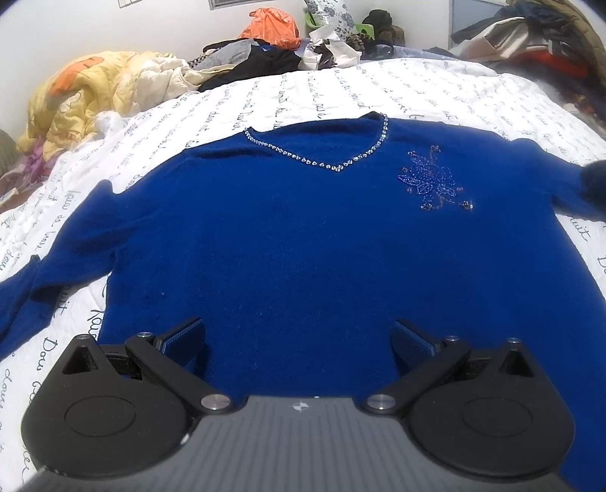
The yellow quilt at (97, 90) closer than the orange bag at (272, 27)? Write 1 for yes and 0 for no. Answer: 1
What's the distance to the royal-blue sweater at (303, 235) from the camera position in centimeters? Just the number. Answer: 20.8
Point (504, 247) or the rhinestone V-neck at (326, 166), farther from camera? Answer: rhinestone V-neck at (326, 166)
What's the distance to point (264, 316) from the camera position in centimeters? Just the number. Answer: 16.8
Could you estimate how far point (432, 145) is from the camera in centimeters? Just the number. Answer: 27.9
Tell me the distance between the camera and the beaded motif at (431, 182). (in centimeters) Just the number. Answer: 23.4
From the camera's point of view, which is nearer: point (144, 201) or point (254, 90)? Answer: point (144, 201)
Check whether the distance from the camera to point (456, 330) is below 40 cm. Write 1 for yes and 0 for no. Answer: 1
